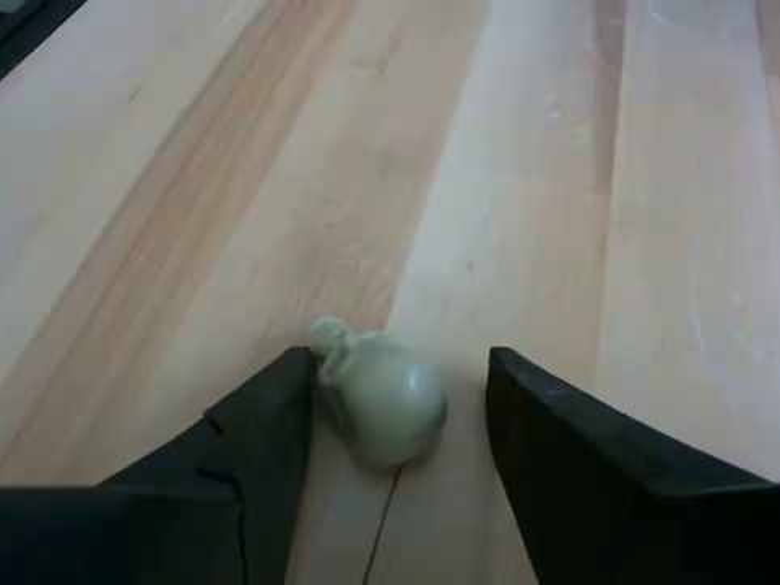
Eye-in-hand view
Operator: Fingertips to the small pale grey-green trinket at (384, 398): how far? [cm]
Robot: Approx. 1.7 centimetres
